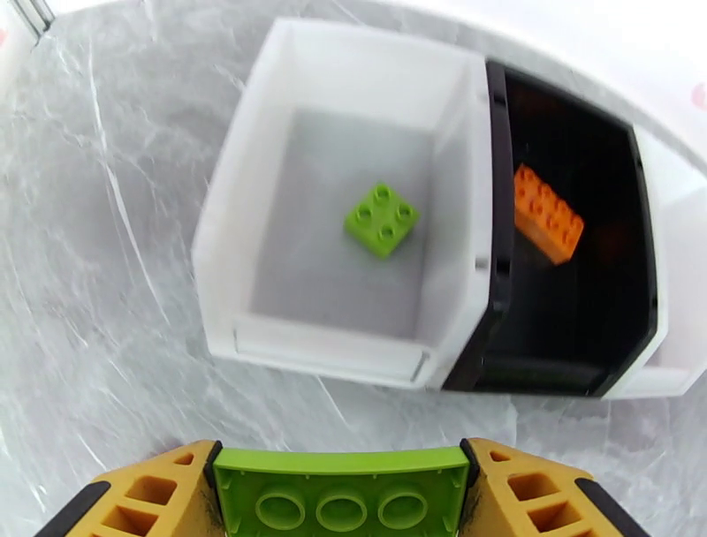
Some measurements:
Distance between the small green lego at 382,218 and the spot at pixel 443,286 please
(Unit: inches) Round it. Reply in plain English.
The small green lego at 382,218 and the spot at pixel 443,286 sit about 2 in from each other.
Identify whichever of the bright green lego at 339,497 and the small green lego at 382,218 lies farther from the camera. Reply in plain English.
Measured from the camera, the farther of the bright green lego at 339,497 and the small green lego at 382,218 is the small green lego.
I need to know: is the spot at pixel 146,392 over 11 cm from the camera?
yes
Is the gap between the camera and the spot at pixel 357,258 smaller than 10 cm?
no
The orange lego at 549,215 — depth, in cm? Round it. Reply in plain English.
The orange lego at 549,215 appears at a camera distance of 21 cm.
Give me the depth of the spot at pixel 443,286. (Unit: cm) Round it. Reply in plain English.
From where the picture was taken, the spot at pixel 443,286 is about 18 cm away.
